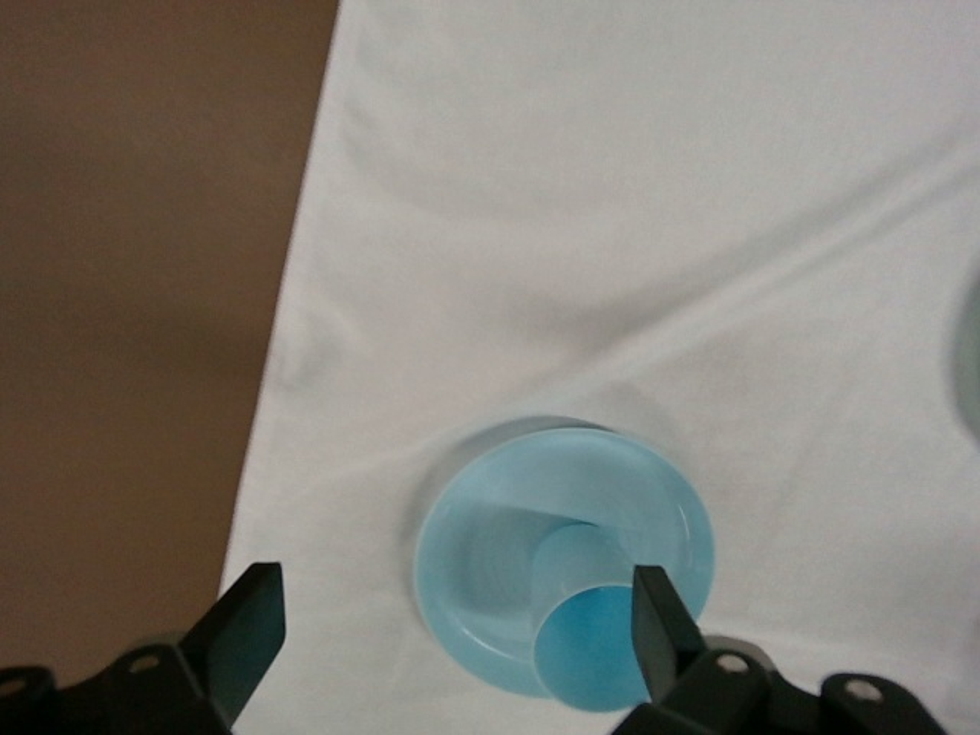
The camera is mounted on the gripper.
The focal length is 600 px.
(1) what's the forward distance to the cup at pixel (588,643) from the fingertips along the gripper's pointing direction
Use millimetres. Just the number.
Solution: 164
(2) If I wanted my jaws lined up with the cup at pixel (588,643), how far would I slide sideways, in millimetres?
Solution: 64 to the right
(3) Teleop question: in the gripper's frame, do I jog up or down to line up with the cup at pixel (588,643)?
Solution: down
